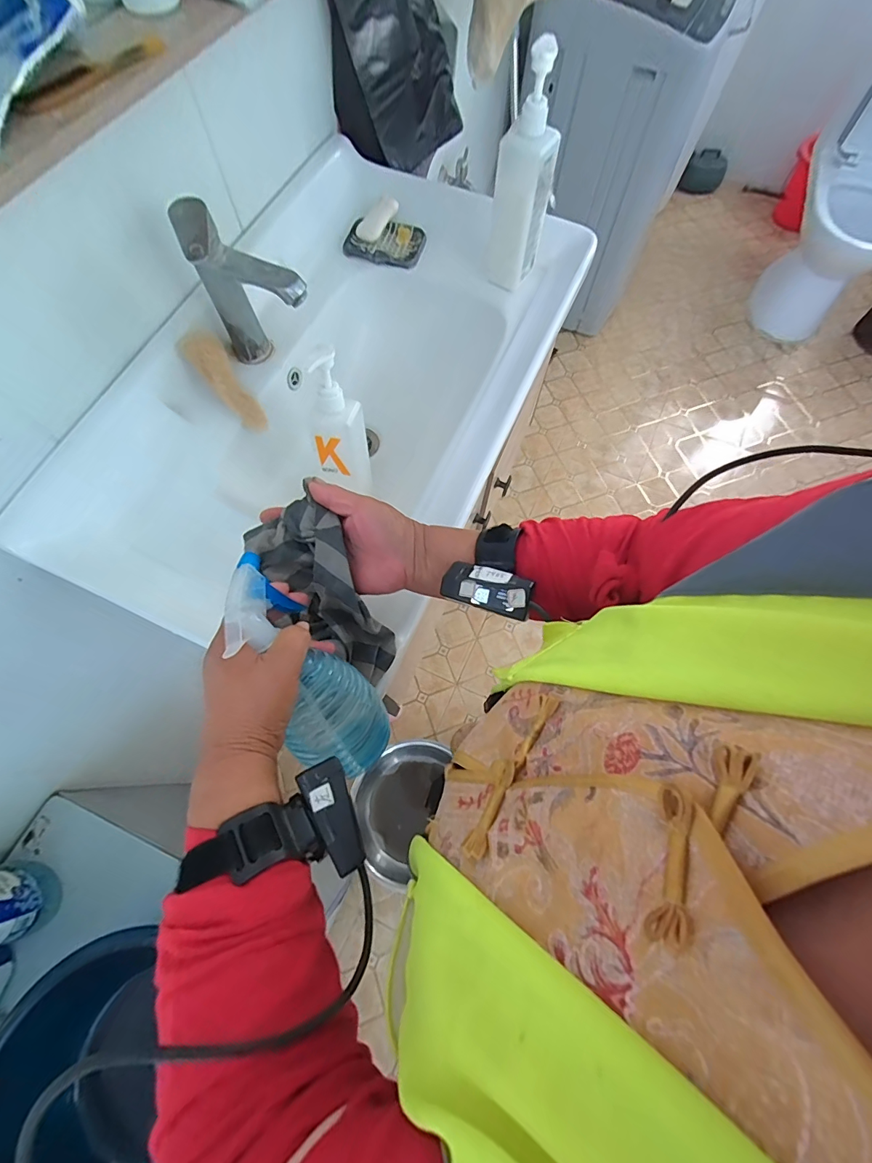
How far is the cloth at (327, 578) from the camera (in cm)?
41.5
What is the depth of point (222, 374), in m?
0.58
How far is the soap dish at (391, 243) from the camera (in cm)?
70.1
